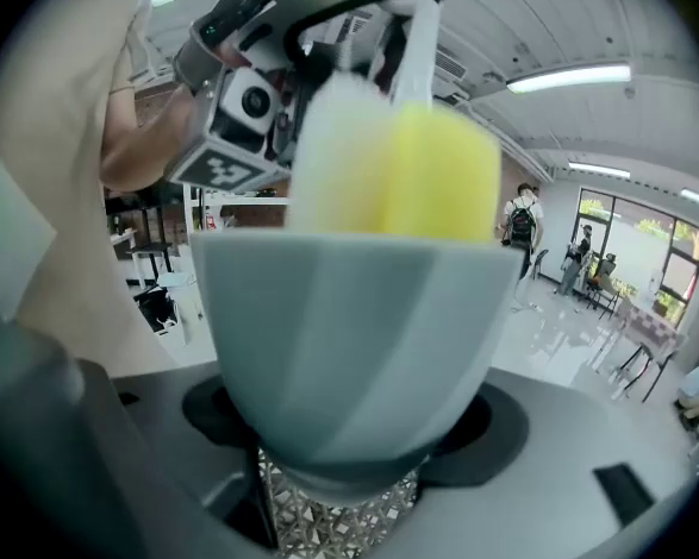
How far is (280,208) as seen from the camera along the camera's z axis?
6.187 feet

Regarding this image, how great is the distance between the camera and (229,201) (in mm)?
1207

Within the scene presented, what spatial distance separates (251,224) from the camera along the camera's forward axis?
6.114ft

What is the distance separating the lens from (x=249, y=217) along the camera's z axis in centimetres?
182.4

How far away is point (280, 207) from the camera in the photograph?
1882 mm

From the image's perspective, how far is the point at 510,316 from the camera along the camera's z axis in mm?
1805
